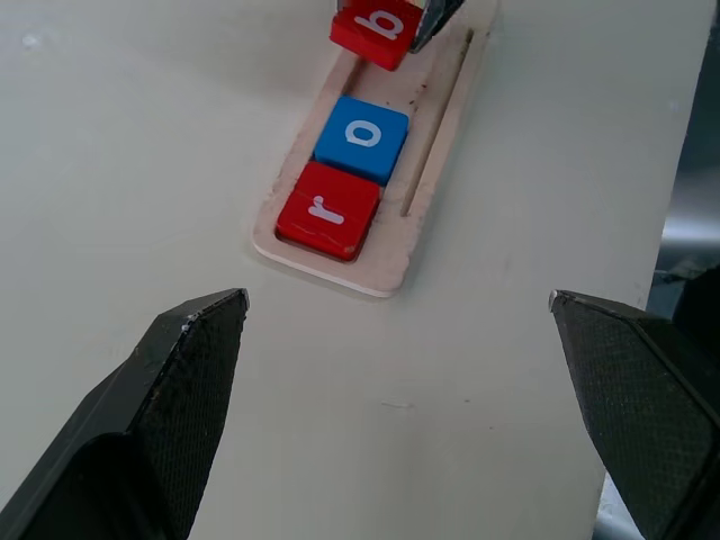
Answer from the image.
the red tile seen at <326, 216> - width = 3 cm.
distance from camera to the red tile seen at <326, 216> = 16 cm.
